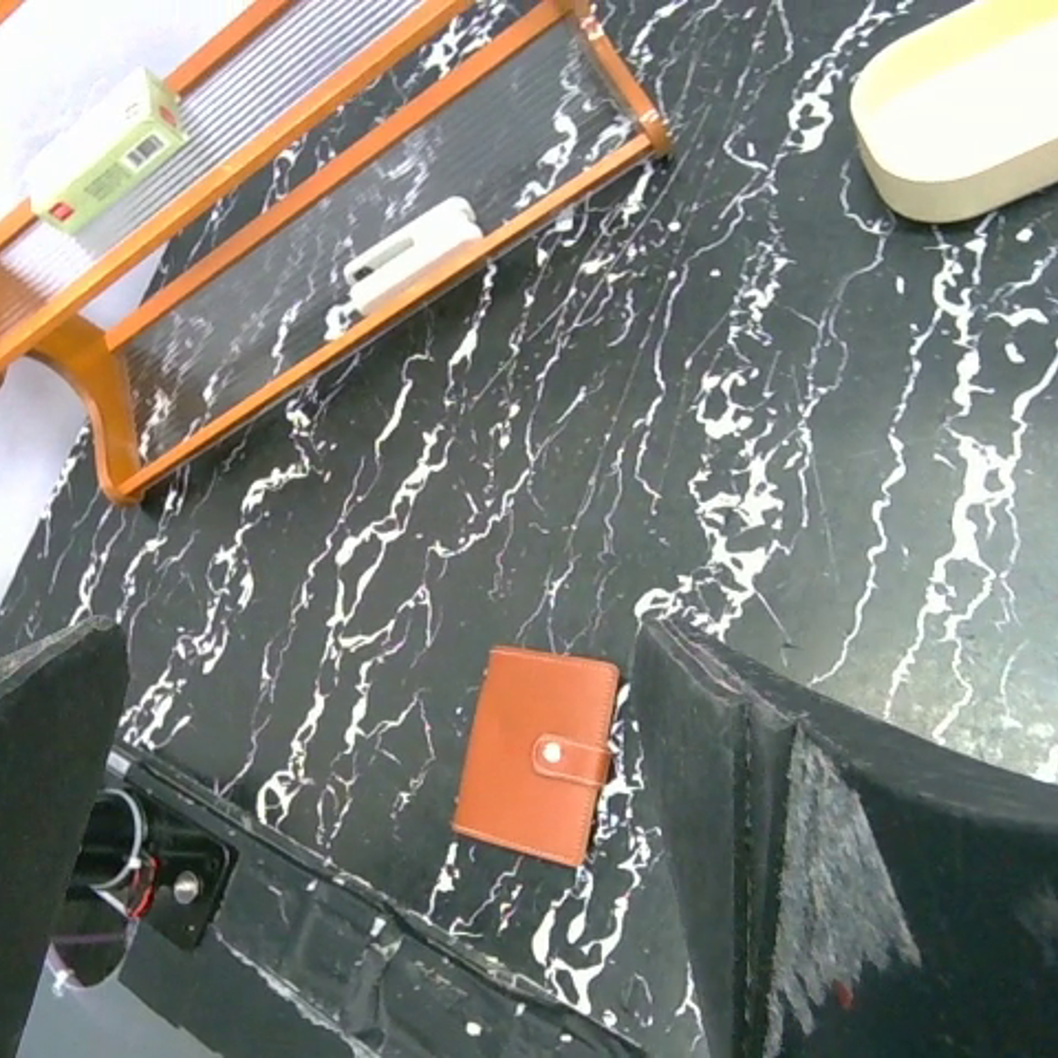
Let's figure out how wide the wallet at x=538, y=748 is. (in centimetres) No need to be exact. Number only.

8

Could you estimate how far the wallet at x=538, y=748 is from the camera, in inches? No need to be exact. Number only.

18

